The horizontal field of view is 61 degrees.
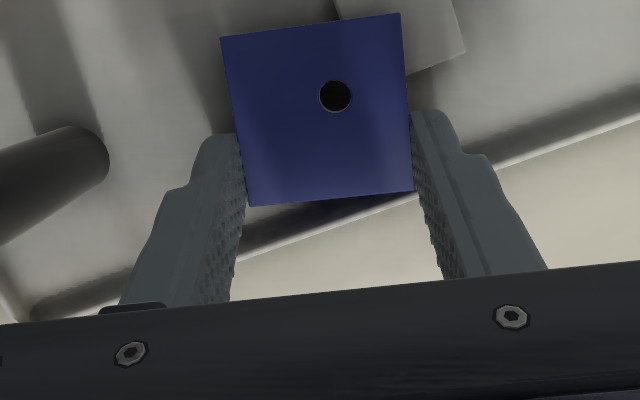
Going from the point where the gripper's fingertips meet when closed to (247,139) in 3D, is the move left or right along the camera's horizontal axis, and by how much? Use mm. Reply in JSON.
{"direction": "left", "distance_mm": 23}

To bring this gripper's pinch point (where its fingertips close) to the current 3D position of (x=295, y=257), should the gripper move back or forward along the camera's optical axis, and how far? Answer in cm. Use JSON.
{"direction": "forward", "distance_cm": 3.1}

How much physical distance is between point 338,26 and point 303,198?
0.163ft

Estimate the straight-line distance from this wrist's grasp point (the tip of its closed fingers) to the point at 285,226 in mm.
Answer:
34

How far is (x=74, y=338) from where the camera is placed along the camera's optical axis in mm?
77

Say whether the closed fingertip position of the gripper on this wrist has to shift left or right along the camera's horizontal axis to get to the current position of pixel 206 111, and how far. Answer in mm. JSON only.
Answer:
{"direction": "left", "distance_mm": 38}

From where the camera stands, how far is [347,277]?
195mm

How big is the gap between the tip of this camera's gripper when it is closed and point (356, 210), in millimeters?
23

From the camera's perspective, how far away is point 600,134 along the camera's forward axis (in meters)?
0.178

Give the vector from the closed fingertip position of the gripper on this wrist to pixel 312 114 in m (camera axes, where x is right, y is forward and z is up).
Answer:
(-0.004, -0.009, 0.010)

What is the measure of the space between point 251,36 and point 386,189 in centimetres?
5.7

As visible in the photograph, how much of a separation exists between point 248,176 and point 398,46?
0.185ft

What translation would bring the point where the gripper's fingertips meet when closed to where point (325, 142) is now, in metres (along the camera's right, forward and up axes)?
(0.000, -0.007, 0.002)

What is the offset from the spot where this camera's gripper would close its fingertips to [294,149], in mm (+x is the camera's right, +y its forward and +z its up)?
(-9, -6, 0)

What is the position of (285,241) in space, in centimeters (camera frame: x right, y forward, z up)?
(-1.1, 17.7, -1.4)

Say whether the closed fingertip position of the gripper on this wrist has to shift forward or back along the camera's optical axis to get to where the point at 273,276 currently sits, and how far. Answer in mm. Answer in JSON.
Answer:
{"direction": "forward", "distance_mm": 33}

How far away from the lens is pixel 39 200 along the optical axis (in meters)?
0.138

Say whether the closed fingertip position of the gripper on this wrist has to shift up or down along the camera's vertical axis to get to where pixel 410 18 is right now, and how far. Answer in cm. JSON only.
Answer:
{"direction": "up", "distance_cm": 3.6}

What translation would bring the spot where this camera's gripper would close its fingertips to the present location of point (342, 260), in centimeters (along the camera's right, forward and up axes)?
(0.6, 3.0, -3.6)

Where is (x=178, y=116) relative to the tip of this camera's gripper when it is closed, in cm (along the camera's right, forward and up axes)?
(-4.8, 1.3, 1.2)
